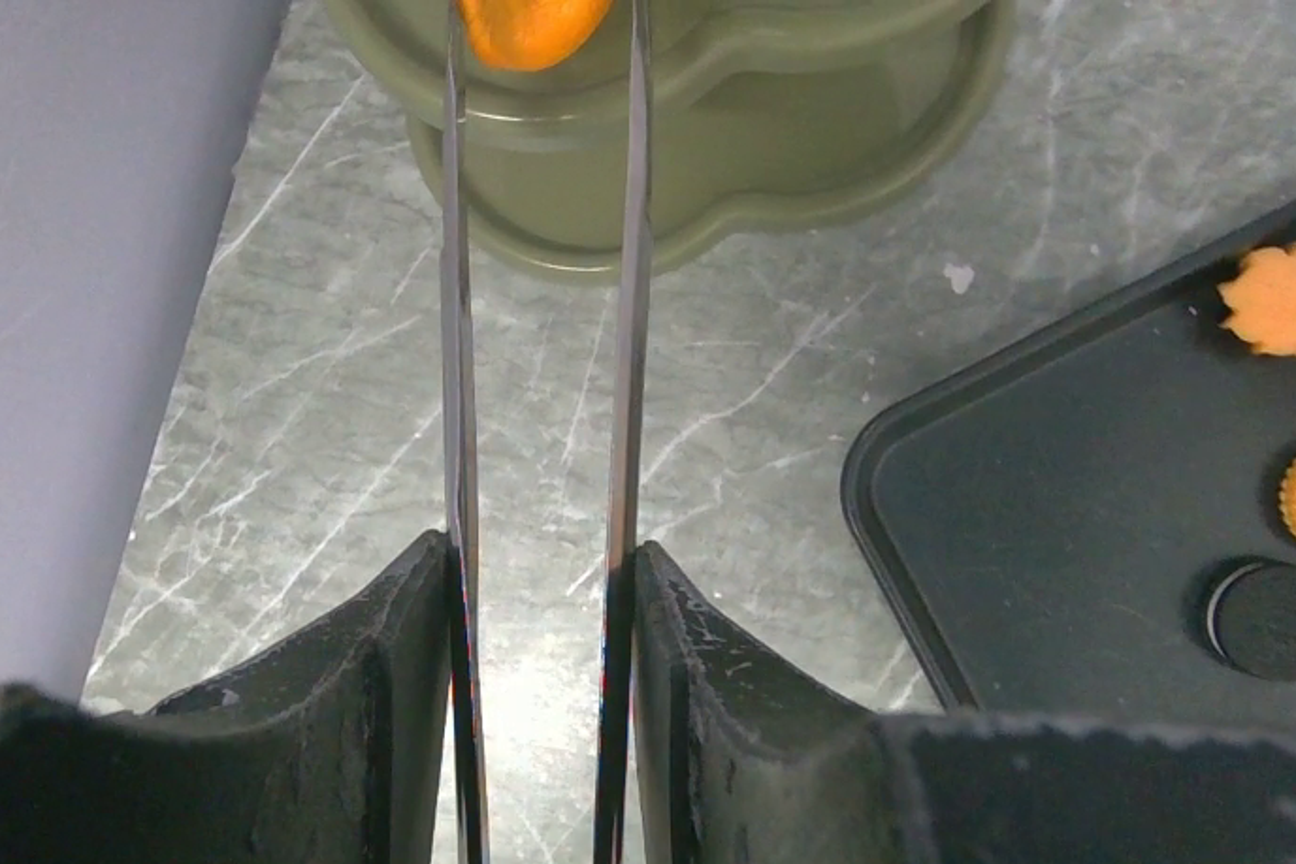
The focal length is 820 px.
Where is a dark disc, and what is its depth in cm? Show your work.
Position in the image: (1274, 607)
Edges: (1263, 676), (1291, 564)
Span in pixels = √((1291 - 1263)² + (676 - 564)²) = 115 px
Physical span ≈ 4.4 cm
Distance = focal length × physical span / span in pixels = 820 × 4.4 / 115 = 31.4 cm
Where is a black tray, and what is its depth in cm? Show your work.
Position in the image: (1057, 488)
Edges: (846, 464), (1287, 464)
Span in pixels = 1287 - 846 = 441 px
Physical span ≈ 17.5 cm
Distance = focal length × physical span / span in pixels = 820 × 17.5 / 441 = 32.5 cm
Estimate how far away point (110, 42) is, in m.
0.318
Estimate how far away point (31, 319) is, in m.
0.328
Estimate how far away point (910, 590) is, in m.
0.335
